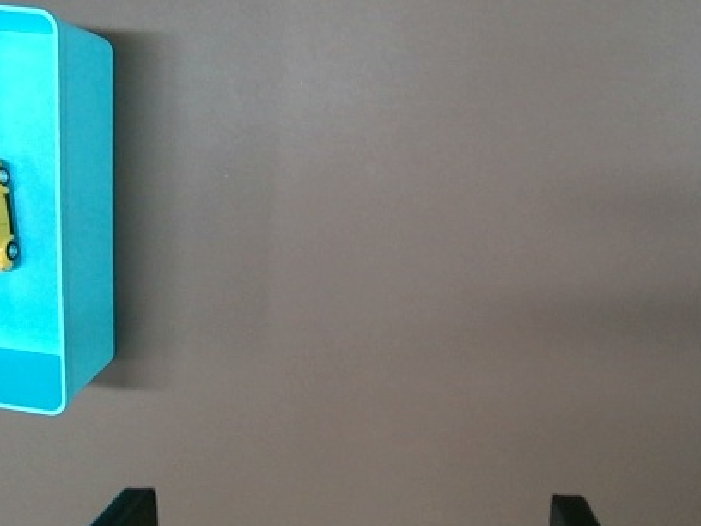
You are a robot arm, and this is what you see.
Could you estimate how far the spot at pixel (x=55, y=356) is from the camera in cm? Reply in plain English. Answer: I'd estimate 66.6 centimetres.
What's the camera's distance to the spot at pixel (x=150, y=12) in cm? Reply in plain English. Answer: 59.1 centimetres, roughly.
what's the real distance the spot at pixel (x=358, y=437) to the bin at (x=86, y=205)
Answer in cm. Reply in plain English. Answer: Best guess: 32.0 centimetres.
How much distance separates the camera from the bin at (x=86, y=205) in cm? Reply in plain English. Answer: Its depth is about 57.9 centimetres.
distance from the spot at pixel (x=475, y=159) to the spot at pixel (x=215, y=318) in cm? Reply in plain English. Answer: Close to 28.2 centimetres.
